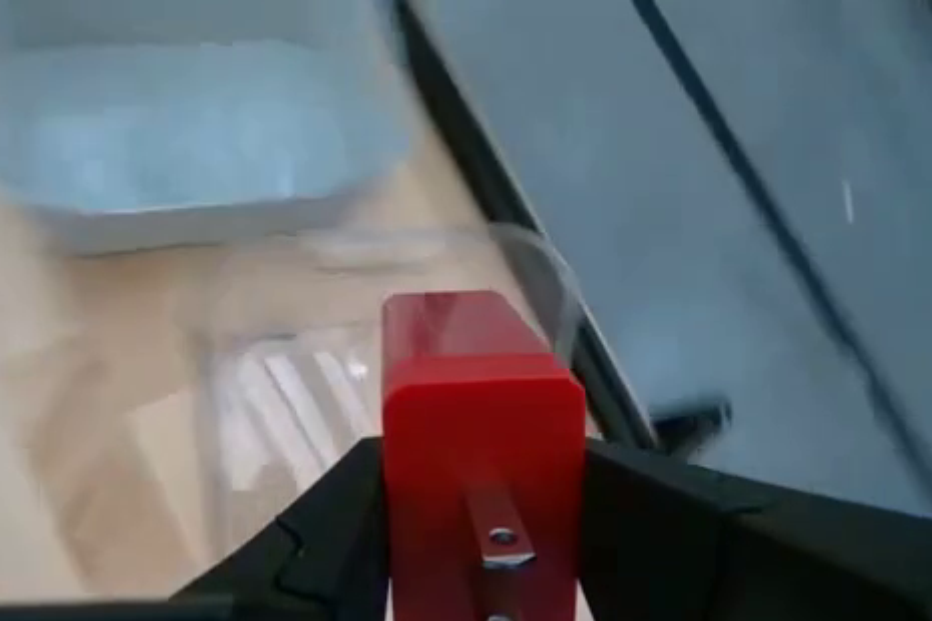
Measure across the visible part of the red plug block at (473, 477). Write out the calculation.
True size ≈ 2.7 cm
Endpoints: (385, 477), (580, 477)
Apparent size = 580 − 385 = 195 px
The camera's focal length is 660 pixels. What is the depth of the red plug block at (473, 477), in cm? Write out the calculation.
Depth = focal length × true size / apparent size = 660 × 2.7 / 195 = 9.1 cm
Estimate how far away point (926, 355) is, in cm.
164.8
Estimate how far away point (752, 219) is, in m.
1.577
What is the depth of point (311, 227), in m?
0.371
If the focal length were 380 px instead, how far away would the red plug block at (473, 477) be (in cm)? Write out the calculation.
Depth = focal length × true size / apparent size = 380 × 2.7 / 195 = 5.3 cm
